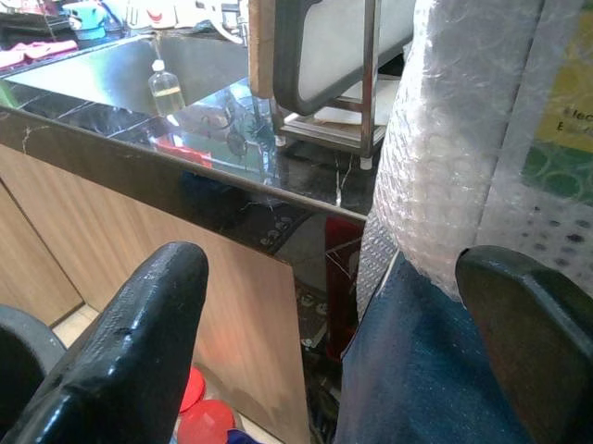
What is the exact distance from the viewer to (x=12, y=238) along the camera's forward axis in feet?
3.017

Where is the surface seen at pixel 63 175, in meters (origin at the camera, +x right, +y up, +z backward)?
(-0.466, 0.091, -0.737)

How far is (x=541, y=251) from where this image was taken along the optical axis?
107 millimetres

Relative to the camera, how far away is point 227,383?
0.873 meters

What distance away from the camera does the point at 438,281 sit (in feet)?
0.483

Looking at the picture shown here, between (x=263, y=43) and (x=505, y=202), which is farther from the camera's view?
(x=263, y=43)

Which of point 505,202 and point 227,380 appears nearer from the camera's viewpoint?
point 505,202

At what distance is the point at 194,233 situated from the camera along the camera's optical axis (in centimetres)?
54.6

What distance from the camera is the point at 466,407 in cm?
18.2

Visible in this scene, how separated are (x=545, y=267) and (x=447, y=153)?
4.7 cm

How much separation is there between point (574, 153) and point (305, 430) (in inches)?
32.35

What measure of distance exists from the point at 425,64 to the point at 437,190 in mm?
41

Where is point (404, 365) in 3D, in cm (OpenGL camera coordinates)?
(5.9, -8.2, -21.2)

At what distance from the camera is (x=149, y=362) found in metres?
0.062

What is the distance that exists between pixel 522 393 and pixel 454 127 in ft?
0.225

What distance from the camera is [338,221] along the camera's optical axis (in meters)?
0.350

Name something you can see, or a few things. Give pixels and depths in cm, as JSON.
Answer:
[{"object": "dark stone counter", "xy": [214, 177], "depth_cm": 42.9}]

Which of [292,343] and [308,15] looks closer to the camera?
[308,15]
